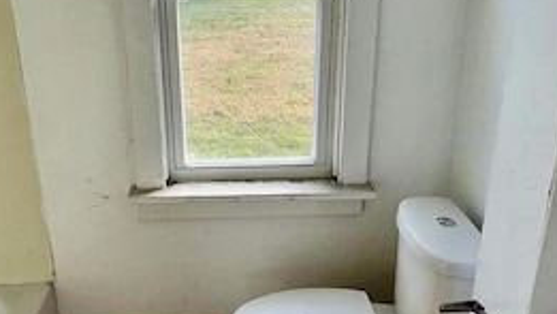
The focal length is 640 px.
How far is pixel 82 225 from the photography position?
2070 mm

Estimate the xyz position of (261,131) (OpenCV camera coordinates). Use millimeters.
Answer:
(-59, -78, 2120)

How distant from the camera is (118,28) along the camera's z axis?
189cm

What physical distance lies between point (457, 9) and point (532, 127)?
3.17ft

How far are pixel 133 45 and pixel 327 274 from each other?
976 mm

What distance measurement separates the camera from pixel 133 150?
1999 mm

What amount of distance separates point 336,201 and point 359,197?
8 cm

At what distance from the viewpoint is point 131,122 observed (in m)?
1.97

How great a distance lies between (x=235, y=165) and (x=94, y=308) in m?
0.71

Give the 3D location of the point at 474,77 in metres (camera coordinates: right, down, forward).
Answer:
(0.56, -0.22, 1.92)

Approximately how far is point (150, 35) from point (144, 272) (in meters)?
0.79

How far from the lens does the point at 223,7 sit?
1.99 m

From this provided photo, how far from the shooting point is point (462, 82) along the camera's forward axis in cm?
201

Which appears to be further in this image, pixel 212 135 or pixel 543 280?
pixel 212 135

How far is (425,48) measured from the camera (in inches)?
78.5

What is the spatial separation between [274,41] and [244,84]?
0.16 metres

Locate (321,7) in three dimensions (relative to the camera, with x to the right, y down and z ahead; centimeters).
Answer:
(12, -44, 201)

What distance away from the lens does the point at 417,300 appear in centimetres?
171

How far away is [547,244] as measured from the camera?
3.37 feet

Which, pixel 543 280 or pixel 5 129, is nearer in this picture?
pixel 543 280
